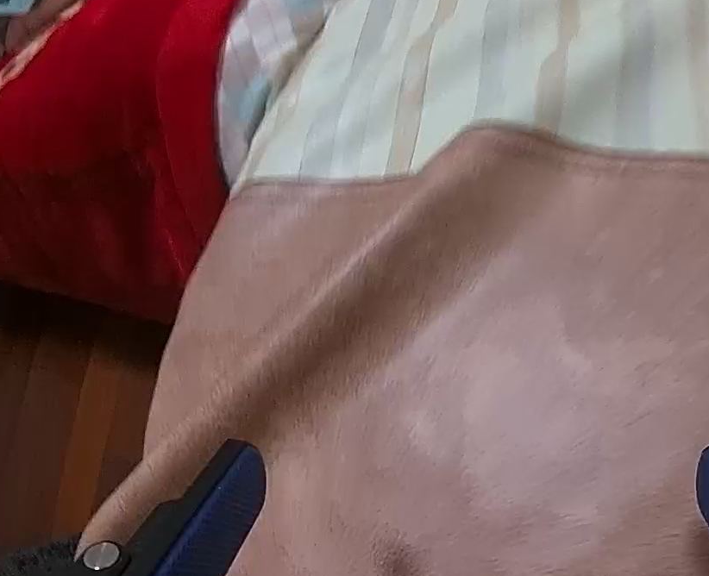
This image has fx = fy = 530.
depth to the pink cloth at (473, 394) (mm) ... 185
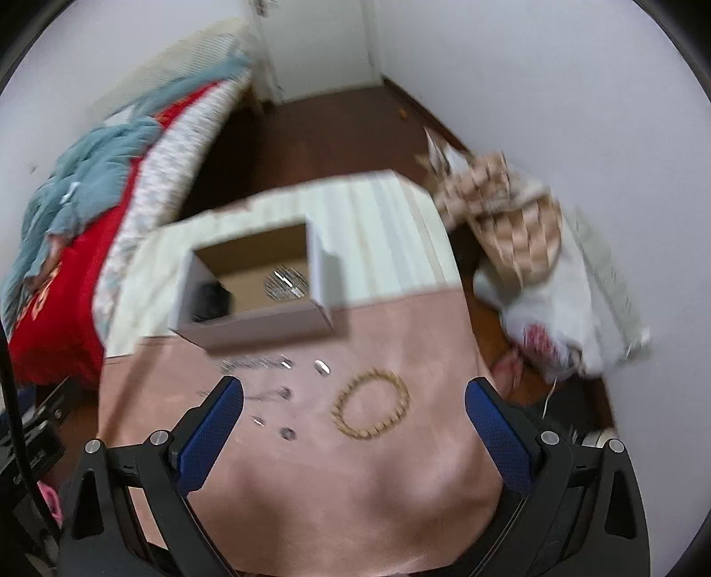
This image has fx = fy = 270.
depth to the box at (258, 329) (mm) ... 289
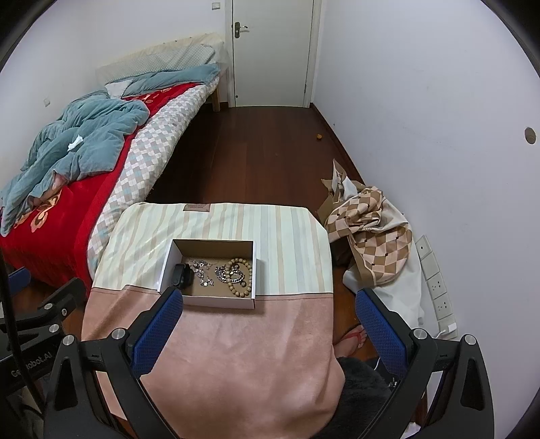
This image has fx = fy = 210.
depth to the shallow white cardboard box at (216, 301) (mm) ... 357
